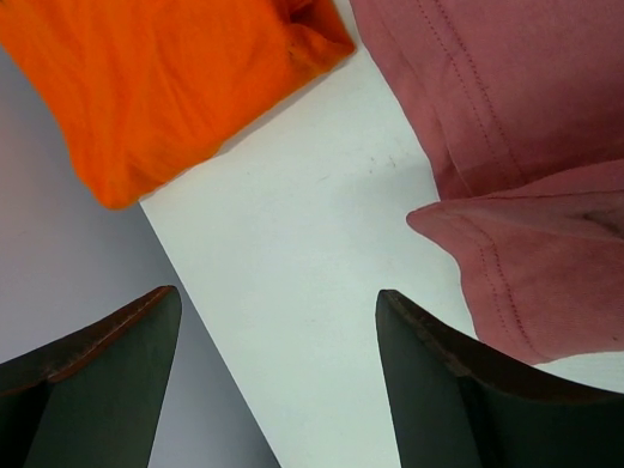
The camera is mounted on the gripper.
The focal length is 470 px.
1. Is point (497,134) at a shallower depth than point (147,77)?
Yes
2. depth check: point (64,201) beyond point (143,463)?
Yes
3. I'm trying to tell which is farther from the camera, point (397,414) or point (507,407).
Point (397,414)
